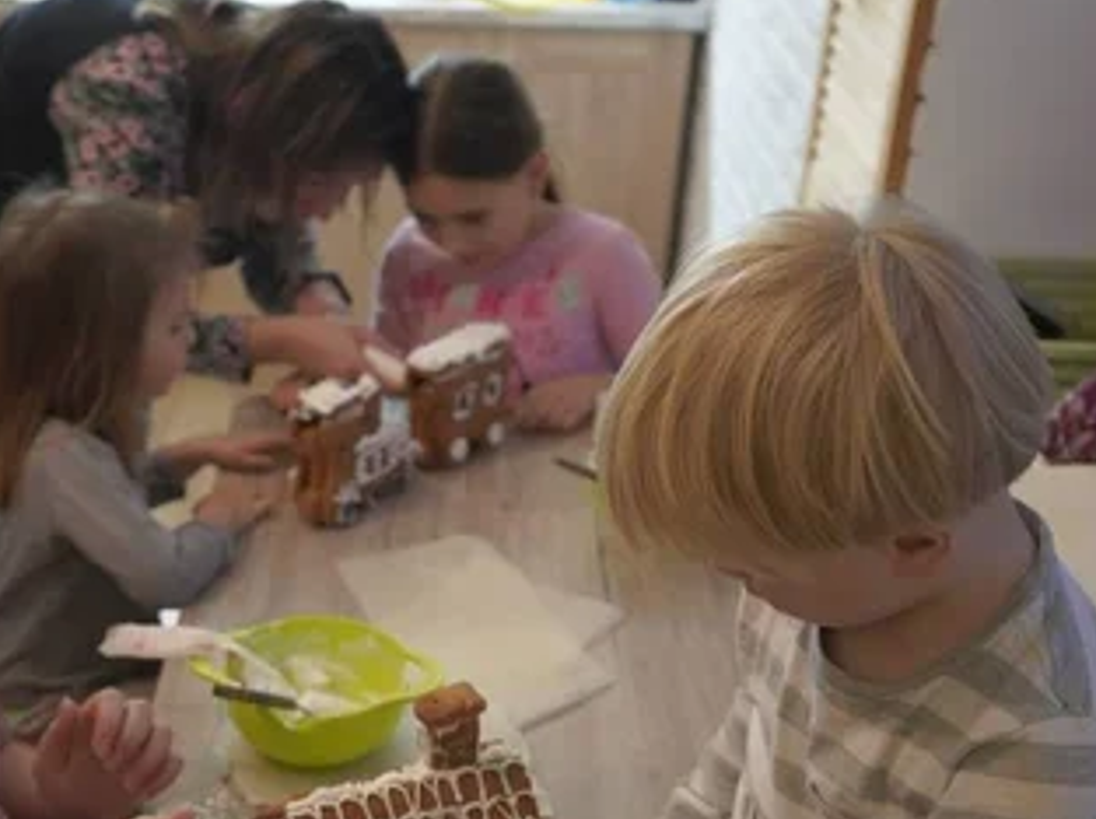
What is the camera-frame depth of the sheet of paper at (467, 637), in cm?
150.5
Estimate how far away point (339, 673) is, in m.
1.333
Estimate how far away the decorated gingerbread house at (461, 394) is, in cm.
177.7
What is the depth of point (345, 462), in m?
1.676
